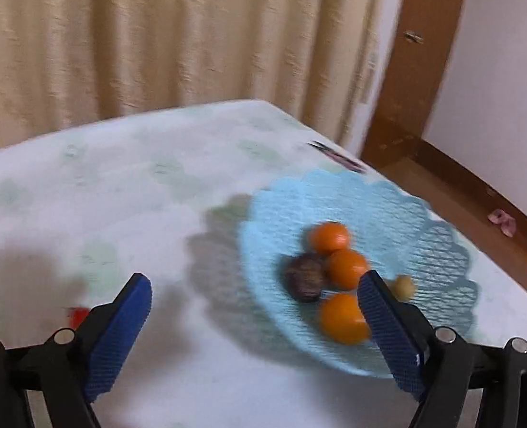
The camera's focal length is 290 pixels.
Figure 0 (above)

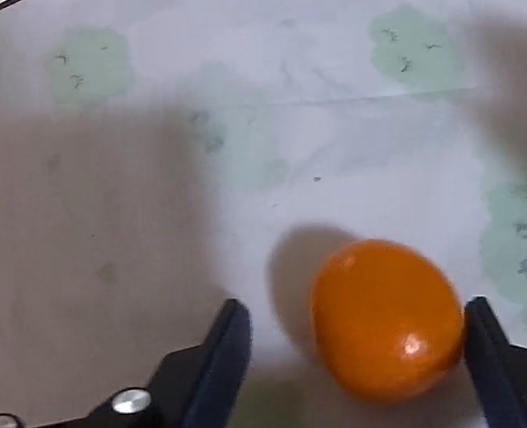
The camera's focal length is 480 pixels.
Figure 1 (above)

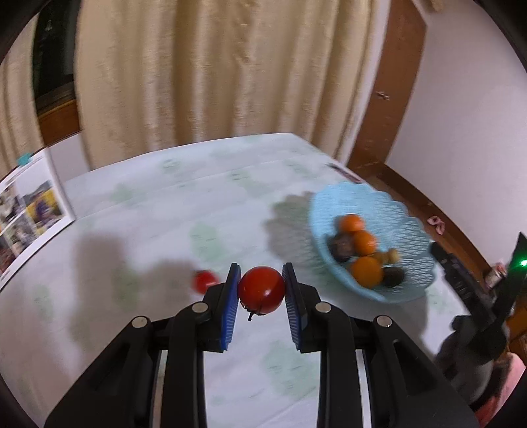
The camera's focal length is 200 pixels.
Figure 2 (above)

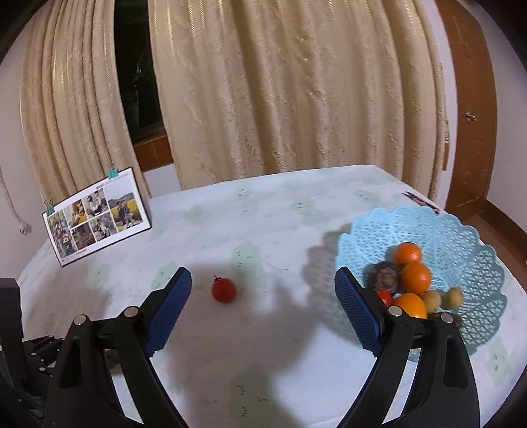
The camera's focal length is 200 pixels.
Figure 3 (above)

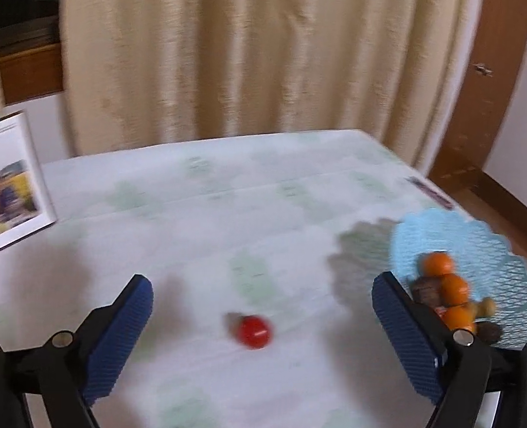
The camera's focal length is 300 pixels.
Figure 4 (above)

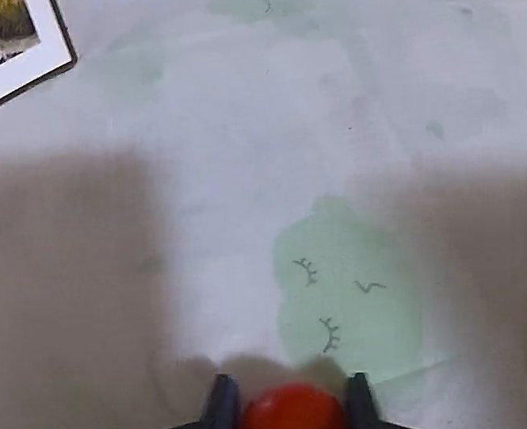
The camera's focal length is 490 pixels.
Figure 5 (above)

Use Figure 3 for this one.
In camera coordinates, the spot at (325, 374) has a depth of thirteen centimetres.
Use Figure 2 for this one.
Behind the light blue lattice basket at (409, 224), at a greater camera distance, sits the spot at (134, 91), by ten centimetres.
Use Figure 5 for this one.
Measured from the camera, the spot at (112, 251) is fifteen centimetres away.
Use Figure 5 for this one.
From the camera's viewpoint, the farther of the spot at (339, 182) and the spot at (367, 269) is the spot at (339, 182).
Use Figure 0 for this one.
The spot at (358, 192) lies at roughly thirty centimetres from the camera.
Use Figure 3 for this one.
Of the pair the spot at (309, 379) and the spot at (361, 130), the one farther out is the spot at (361, 130).
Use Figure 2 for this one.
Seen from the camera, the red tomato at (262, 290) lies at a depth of ten centimetres.
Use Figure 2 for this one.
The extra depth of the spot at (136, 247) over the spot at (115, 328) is eight centimetres.
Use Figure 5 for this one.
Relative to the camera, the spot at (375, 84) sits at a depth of twenty centimetres.
